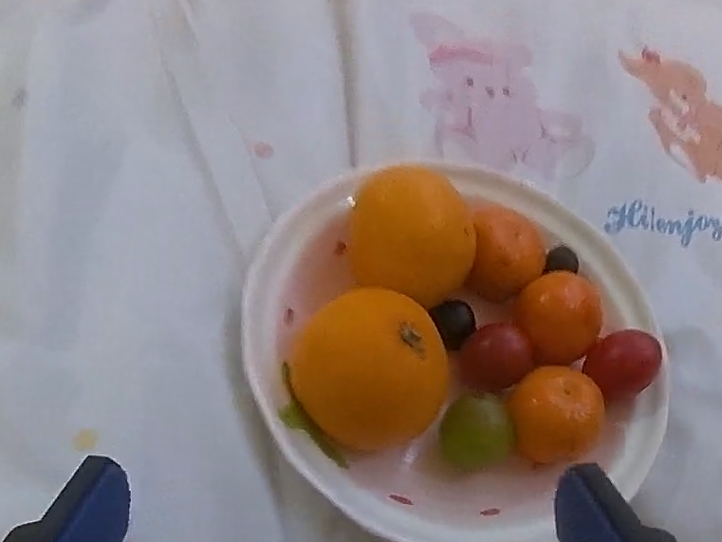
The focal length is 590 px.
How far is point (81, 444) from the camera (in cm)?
19.9
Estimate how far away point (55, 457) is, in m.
0.19
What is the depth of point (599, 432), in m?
0.23
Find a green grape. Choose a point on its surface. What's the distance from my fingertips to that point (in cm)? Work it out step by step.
Where the fingertips would meet: at (339, 461), depth ~ 13.1 cm
Green grape: at (475, 427), depth ~ 22.3 cm
Ahead = object depth - fingertip depth = 22.3 - 13.1 = 9.2 cm
Right of the fingertips ~ 5.4 cm
Down from the fingertips ~ 1.2 cm
Distance = sqrt(ahead**2 + right**2 + down**2) = sqrt(9.2**2 + 5.4**2 + 1.2**2) = 10.7 cm
